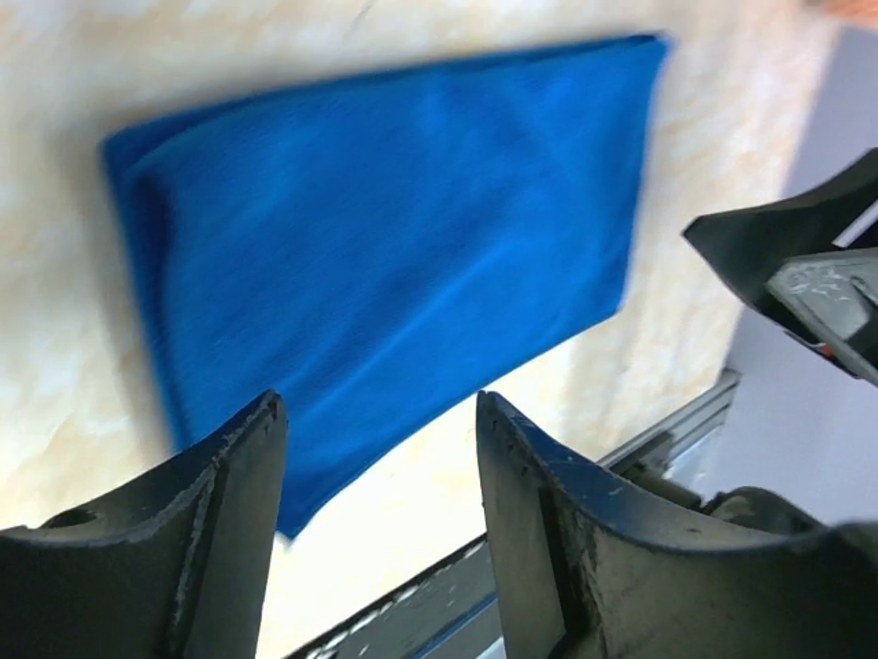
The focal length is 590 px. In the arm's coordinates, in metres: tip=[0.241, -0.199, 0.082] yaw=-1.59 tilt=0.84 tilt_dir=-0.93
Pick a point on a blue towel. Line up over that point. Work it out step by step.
Blue towel: pixel (376, 218)
Going straight down, the gripper lands at: (241, 326)
Gap right in the picture ≈ 0.059 m
Gap up in the picture ≈ 0.028 m
Picture right, in the arm's axes = (cos(yaw), sin(yaw)) = (cos(-1.59), sin(-1.59)) = (-0.019, -1.000)
Picture up, in the arm's axes = (-sin(yaw), cos(yaw)) = (1.000, -0.019)
Move = gap right × picture right + gap up × picture up = 0.059 × (-0.019, -1.000) + 0.028 × (1.000, -0.019) = (0.027, -0.060) m
New position = tip + move = (0.241, -0.199) + (0.027, -0.060) = (0.268, -0.259) m
Distance to move = √(0.027² + (-0.060)²) = 0.066 m
Lined up already (within 0.02 m)? 0.066 ≥ 0.02, so no
